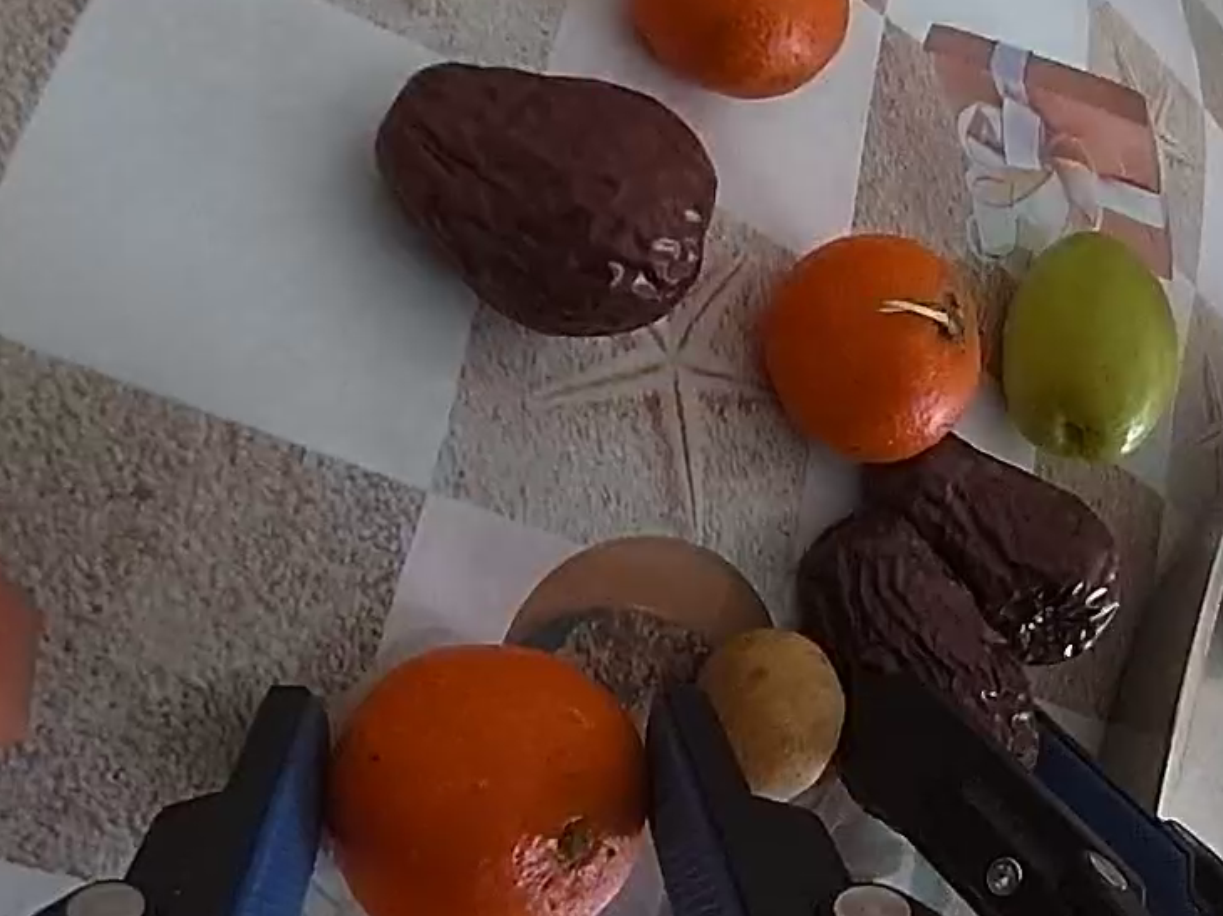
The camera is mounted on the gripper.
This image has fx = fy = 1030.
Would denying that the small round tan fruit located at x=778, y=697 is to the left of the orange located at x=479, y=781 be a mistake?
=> no
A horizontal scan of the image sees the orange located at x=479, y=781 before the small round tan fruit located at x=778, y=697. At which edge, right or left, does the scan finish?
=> right
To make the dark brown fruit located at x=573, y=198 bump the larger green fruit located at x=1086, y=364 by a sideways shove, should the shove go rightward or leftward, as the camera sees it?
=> rightward
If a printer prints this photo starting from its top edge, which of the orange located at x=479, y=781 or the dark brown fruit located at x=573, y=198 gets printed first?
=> the dark brown fruit
